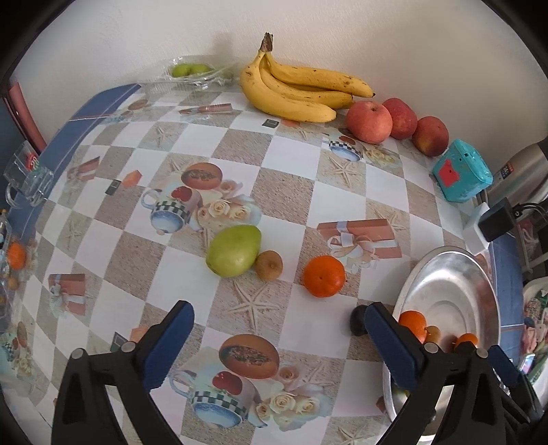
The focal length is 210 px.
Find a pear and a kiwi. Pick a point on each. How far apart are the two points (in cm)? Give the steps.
Pear: pixel (233, 251), depth ≈ 16.5 cm
Kiwi: pixel (269, 265), depth ≈ 17.7 cm
Offset across the image ≈ 3.1 cm
Depth offset = 17.7 − 16.5 = 1.2 cm
Distance = √(offset across the image² + depth offset²) = √(3.1² + 1.2²) = 3.3 cm
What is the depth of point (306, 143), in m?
0.263
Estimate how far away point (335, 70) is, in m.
0.295
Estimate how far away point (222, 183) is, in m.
0.230
